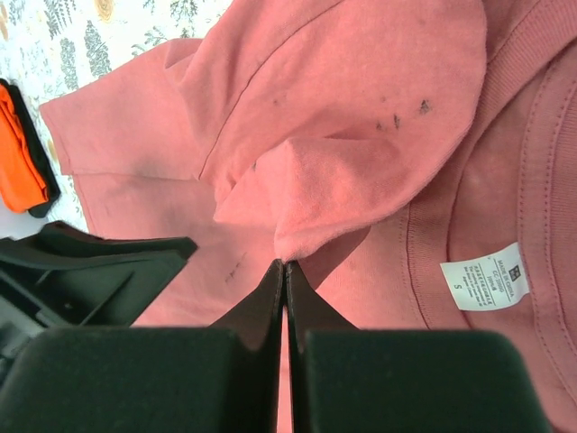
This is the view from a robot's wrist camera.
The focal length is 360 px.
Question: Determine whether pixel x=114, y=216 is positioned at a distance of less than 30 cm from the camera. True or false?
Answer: False

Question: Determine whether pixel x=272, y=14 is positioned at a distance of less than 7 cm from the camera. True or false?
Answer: False

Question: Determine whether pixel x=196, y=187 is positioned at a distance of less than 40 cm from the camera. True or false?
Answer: True

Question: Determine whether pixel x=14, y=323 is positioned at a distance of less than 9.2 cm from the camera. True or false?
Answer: False

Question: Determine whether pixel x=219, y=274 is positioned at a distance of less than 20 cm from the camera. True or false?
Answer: False

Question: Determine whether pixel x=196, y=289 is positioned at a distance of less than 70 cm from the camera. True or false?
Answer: True

